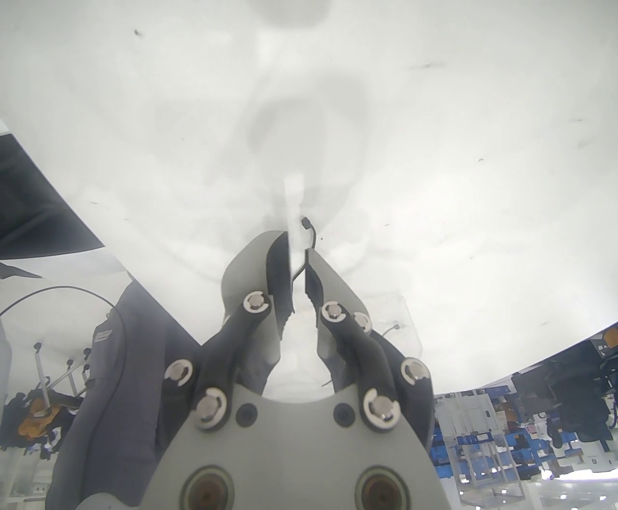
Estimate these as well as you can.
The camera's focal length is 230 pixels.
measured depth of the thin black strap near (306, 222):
126 millimeters
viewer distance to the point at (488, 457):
4554 millimeters
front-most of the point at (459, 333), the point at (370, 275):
the point at (370, 275)
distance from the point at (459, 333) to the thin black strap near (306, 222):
267 millimeters
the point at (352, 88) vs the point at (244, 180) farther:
the point at (244, 180)
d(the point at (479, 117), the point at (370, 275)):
109 millimeters
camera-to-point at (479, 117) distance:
89 millimeters
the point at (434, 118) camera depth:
89 millimeters
